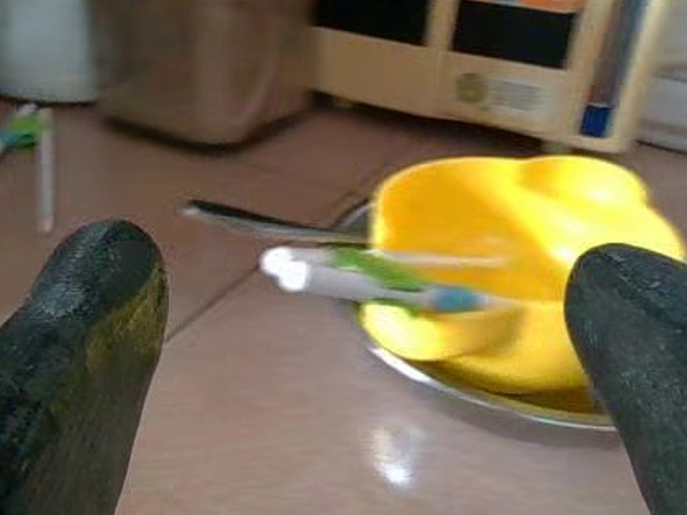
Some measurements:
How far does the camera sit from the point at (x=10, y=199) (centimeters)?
The distance between the lens and the point at (x=10, y=199) is 33.4 cm.
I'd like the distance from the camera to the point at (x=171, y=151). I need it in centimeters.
The point at (x=171, y=151) appears at a camera distance of 39.9 cm.
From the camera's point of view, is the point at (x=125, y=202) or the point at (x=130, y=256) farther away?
Between the point at (x=125, y=202) and the point at (x=130, y=256), the one that lies farther from the camera is the point at (x=125, y=202).
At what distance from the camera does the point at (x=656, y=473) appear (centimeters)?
The distance from the camera to the point at (x=656, y=473) comes out to 8.0 cm.
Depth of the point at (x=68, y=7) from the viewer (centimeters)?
From the viewpoint of this photo, the point at (x=68, y=7) is 40.2 cm away.
